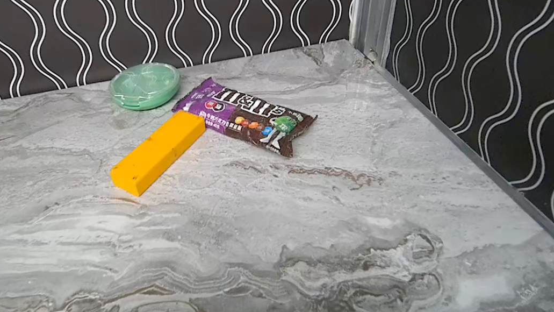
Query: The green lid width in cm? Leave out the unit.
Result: 7.2
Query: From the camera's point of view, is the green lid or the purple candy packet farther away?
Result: green lid
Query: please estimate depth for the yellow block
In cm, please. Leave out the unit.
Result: 28.2
